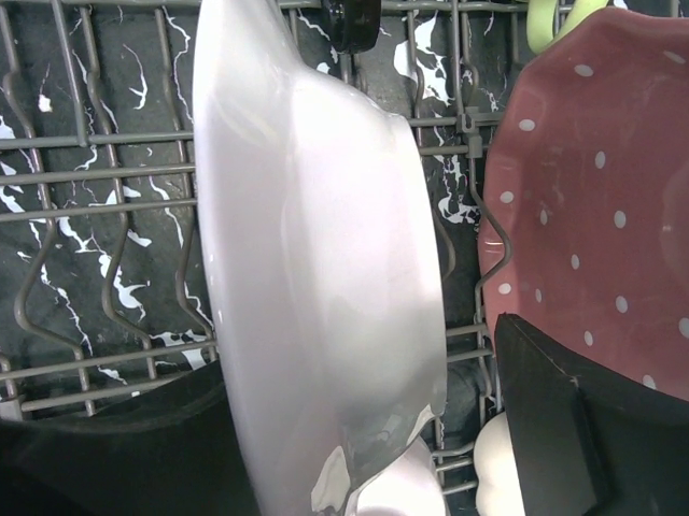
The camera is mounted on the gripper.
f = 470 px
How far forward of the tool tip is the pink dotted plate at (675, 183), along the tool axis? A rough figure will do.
1 in.
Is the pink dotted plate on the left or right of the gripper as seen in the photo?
Right.
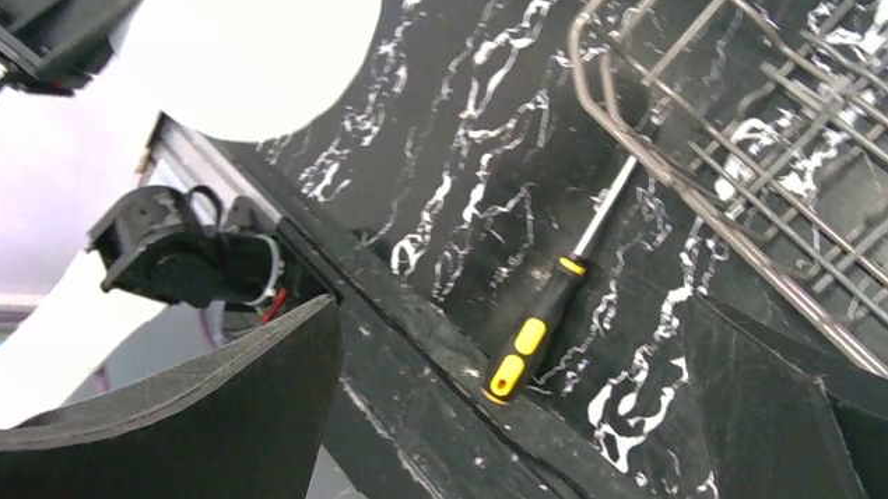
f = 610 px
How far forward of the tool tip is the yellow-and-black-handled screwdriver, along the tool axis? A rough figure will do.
4 in.
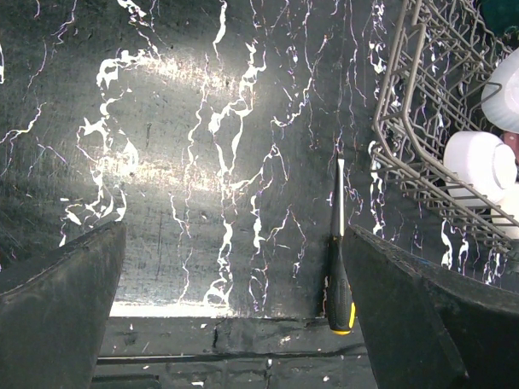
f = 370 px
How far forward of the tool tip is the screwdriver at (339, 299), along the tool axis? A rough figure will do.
3 in.
